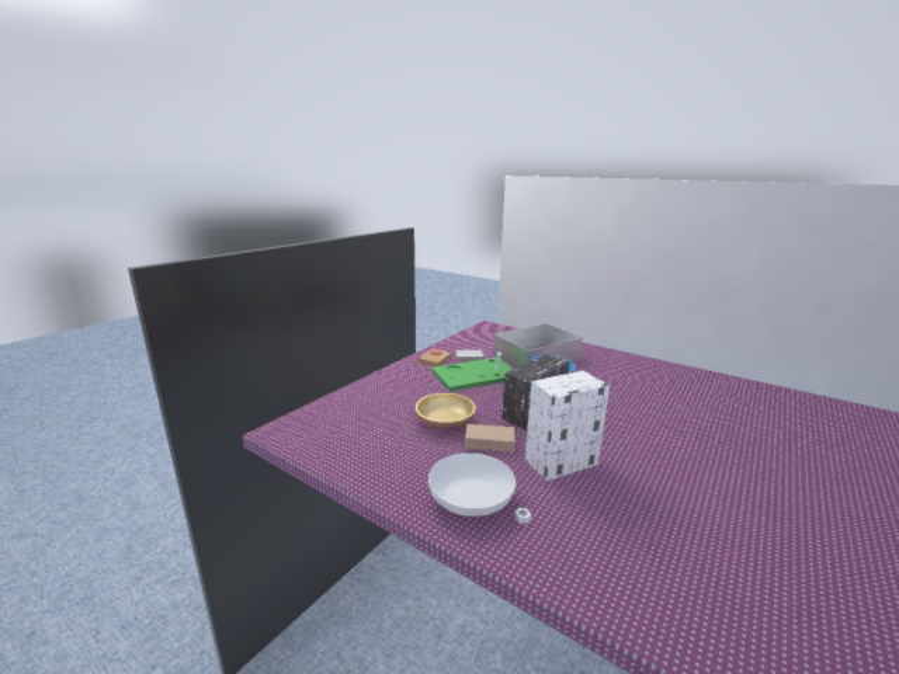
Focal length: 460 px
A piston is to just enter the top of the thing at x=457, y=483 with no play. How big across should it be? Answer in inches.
5

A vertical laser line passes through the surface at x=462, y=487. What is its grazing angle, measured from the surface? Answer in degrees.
90

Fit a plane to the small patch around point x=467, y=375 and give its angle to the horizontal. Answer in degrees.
1

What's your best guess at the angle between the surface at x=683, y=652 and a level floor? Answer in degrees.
0

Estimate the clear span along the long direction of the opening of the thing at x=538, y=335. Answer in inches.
7

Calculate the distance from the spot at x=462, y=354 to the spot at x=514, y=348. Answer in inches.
6

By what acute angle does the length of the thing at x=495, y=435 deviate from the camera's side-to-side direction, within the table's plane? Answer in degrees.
6

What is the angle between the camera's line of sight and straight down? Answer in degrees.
70

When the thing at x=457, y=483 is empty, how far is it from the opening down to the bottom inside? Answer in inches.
1

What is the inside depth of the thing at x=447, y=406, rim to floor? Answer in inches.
1

